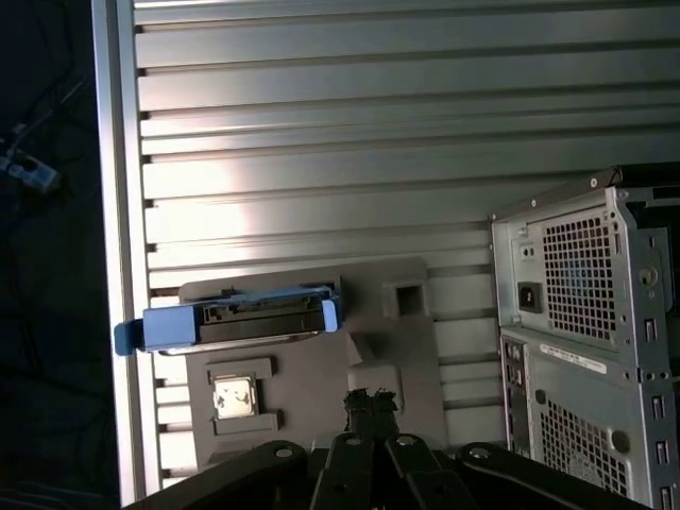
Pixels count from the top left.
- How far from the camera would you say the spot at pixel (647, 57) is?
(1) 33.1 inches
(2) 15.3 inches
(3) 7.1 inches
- 2
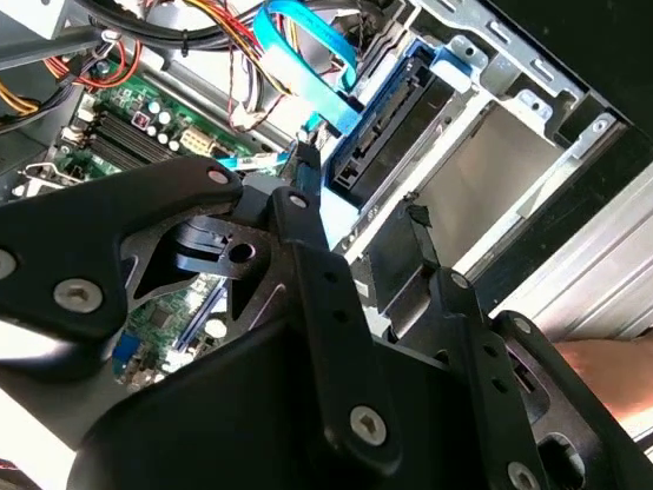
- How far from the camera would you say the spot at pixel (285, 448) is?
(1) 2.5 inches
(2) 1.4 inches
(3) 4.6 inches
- 1
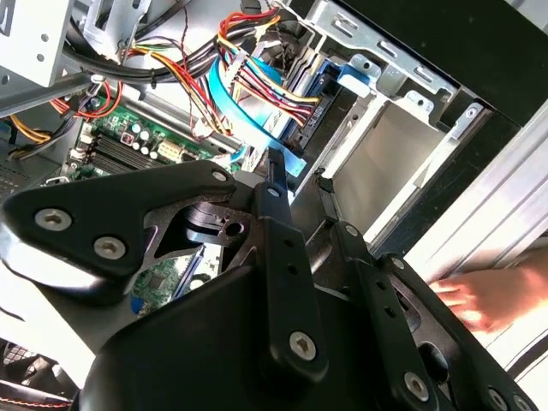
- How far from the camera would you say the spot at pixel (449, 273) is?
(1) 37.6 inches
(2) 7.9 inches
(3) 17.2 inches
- 3
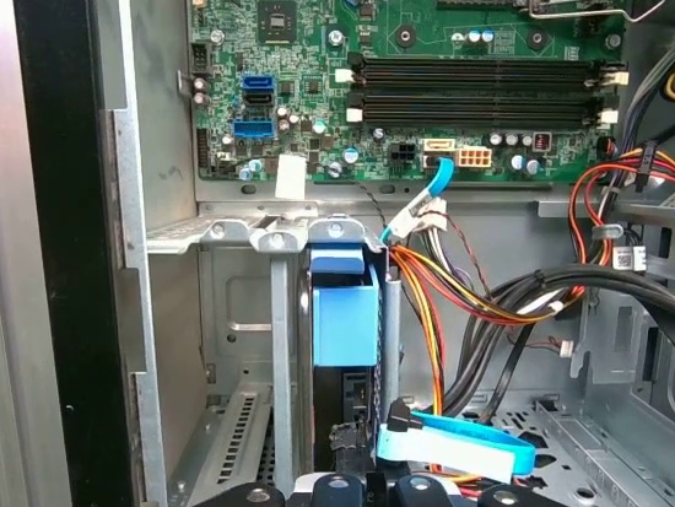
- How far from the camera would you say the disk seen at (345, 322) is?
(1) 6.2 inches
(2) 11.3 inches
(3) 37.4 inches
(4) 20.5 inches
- 1
